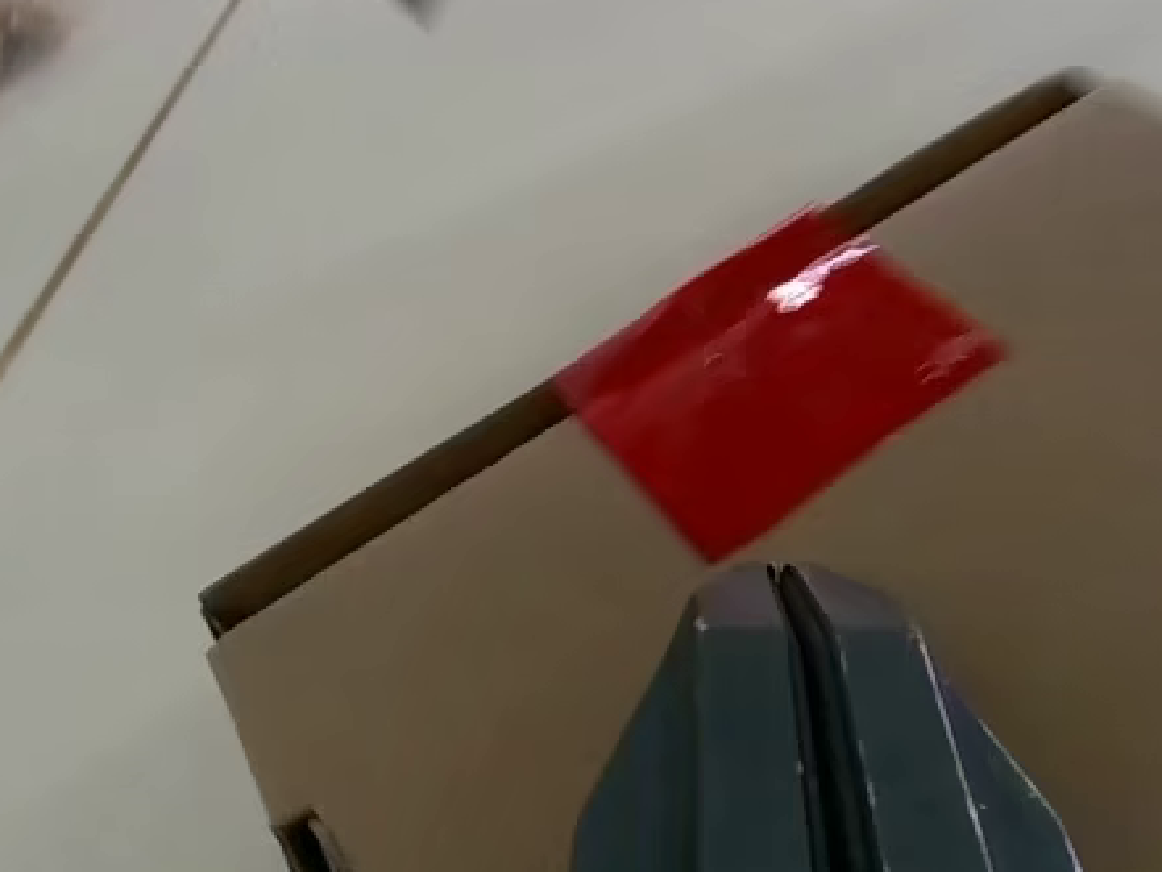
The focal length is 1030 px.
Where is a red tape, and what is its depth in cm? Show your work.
Position in the image: (799, 351)
Edges: (632, 475), (902, 277)
Span in pixels = √((902 − 632)² + (475 − 277)²) = 335 px
True span ≈ 4.3 cm
Depth = focal length × true span ÷ span in pixels = 1030 × 4.3 ÷ 335 = 13.2 cm
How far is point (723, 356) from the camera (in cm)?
12.6
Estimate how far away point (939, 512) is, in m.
0.112
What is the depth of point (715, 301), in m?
0.132
